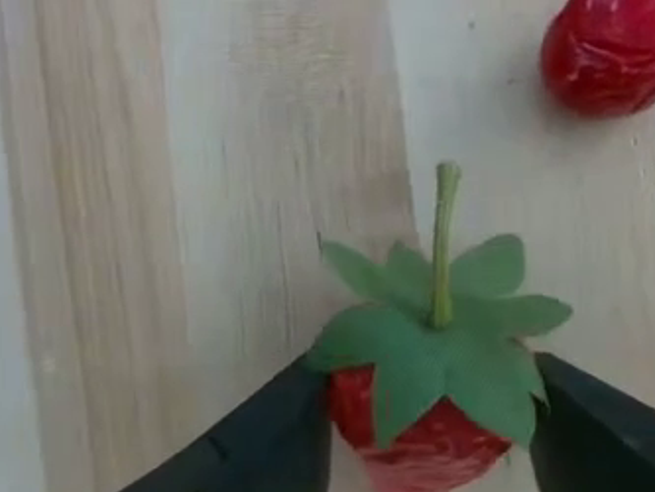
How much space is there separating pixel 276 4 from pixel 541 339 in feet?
0.270

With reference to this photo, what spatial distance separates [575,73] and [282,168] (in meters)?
0.056

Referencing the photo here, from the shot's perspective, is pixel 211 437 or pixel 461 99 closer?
pixel 211 437

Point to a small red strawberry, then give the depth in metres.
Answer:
(425, 445), 0.091 metres

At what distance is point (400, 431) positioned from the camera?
9.0cm

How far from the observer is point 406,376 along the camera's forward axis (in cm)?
9.2

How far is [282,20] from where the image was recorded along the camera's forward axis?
0.128m

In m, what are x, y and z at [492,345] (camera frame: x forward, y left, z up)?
(0.094, -0.025, -0.015)

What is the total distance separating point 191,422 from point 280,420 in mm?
53

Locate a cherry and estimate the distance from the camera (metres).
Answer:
(622, 36), 0.098 metres

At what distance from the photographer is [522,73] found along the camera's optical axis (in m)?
0.121

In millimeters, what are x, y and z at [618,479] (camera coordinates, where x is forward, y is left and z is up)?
(71, -34, -27)

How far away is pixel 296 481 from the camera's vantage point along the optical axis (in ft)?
0.239

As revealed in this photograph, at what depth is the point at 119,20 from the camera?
13.3cm

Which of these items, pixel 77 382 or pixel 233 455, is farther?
pixel 77 382

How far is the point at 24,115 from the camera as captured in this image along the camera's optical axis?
0.439 feet

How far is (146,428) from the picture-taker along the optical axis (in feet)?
0.411

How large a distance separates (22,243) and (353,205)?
0.218 feet

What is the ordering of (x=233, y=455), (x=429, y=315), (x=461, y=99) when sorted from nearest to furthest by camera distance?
(x=233, y=455) → (x=429, y=315) → (x=461, y=99)
